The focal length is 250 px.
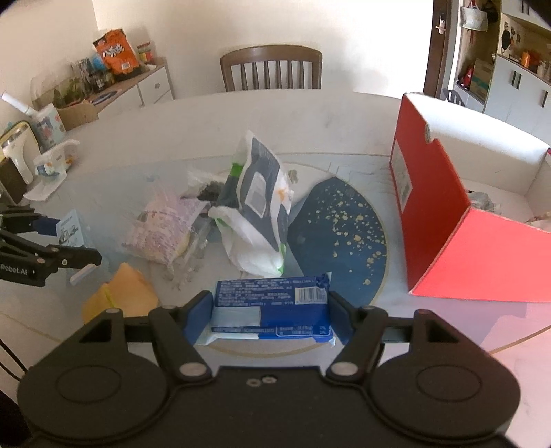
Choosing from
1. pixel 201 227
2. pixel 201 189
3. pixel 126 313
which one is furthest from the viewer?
pixel 201 189

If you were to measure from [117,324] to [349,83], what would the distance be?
131.5 cm

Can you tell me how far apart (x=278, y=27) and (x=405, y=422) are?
49.76 inches

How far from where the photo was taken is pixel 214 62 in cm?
99.9

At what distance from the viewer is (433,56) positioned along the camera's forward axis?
190.2cm

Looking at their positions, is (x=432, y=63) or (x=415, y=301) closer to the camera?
(x=415, y=301)

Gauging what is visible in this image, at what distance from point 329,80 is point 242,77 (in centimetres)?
41.0

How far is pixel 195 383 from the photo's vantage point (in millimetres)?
51

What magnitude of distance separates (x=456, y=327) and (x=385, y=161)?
24.4 cm

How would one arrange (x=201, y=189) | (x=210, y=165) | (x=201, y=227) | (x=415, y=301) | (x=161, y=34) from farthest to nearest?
(x=161, y=34), (x=210, y=165), (x=201, y=189), (x=201, y=227), (x=415, y=301)

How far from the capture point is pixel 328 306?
0.128m

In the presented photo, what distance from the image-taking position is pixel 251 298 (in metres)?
0.137

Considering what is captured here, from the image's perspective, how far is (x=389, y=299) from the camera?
0.200 metres

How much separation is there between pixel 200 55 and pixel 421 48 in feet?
3.494

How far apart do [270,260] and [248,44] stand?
1157 millimetres

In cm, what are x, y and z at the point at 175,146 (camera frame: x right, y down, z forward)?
(-15.8, -15.0, 39.5)

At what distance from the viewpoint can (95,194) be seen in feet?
1.098

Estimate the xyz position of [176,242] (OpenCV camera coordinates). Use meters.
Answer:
(-0.080, 0.006, 0.212)

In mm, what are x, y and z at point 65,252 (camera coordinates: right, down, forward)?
(-156, 13, 151)

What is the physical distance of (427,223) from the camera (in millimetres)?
180

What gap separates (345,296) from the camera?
0.678 ft

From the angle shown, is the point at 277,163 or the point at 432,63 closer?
the point at 277,163

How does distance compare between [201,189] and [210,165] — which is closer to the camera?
[201,189]
